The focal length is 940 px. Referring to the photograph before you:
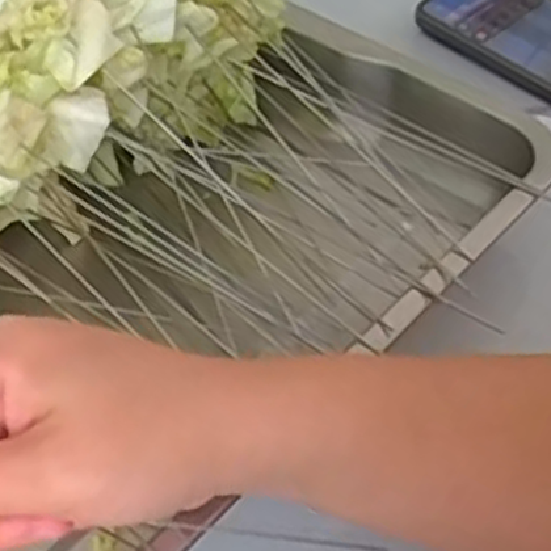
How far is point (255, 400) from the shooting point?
0.291 m

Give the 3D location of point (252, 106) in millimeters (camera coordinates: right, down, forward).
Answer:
(-13, -94, 524)

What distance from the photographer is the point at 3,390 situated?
0.907 ft

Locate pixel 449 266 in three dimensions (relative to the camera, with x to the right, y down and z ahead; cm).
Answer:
(7.7, -0.4, 41.9)

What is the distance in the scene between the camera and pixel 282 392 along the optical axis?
0.296 metres

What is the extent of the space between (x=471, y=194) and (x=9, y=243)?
251mm

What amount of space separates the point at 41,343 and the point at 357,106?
27.8 centimetres

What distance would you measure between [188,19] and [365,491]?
252mm

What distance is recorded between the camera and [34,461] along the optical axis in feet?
0.870

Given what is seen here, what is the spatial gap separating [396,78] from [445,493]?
0.871 feet

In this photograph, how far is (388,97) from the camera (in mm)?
524

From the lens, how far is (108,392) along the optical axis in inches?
10.88

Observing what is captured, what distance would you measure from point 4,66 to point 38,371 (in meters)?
0.188

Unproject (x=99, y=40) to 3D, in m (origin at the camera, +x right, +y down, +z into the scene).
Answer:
(-0.079, -0.106, 0.420)

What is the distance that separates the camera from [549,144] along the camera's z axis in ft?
1.560

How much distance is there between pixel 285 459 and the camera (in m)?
0.303

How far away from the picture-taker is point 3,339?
279 millimetres
